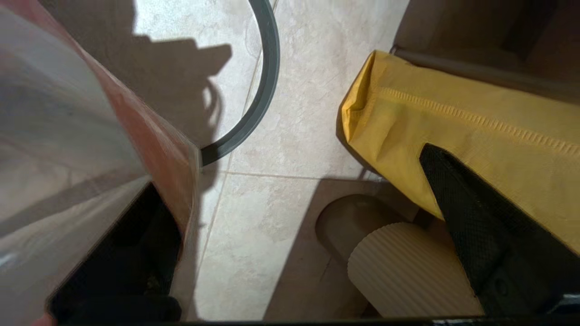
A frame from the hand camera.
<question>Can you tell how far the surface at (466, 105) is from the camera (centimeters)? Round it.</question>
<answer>33</answer>
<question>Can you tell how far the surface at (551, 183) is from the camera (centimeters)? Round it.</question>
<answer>27</answer>
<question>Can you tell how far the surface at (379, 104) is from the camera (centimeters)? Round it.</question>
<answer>42</answer>
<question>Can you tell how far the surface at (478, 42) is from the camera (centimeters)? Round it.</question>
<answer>58</answer>
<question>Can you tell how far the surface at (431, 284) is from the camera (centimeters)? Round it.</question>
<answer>41</answer>
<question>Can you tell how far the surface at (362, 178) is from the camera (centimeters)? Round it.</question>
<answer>58</answer>
